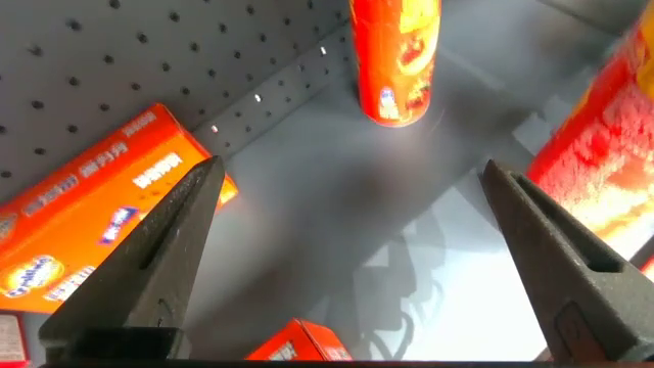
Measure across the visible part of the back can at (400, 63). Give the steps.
Physical size ~ 5.7 cm
Opposite edges: (358, 63), (433, 63)
Size in the image = 433 - 358 = 75 px
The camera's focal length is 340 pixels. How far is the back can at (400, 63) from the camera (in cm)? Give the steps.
Distance = focal length * physical size / size in the image = 340 * 5.7 / 75 = 25.8 cm
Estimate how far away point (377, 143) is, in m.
0.305
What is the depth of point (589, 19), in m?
0.334
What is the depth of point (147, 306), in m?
0.072
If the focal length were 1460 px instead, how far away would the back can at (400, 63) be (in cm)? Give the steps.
Distance = focal length * physical size / size in the image = 1460 * 5.7 / 75 = 111.0 cm
